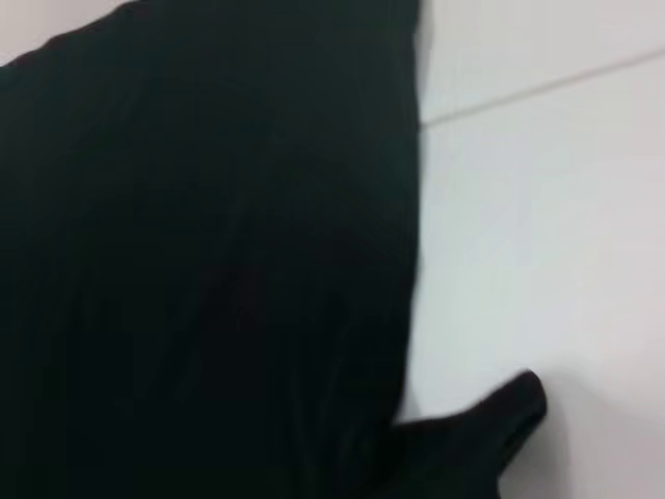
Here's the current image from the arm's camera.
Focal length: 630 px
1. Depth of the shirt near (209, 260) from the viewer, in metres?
Maybe 0.38 metres.
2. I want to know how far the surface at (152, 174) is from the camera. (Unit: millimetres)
Around 451 millimetres.
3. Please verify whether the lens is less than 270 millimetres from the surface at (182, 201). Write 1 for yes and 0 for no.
0
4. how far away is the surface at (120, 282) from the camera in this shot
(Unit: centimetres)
Close to 41 centimetres.
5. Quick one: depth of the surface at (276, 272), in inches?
That's 14 inches.
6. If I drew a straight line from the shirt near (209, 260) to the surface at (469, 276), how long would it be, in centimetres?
Roughly 16 centimetres in a straight line.
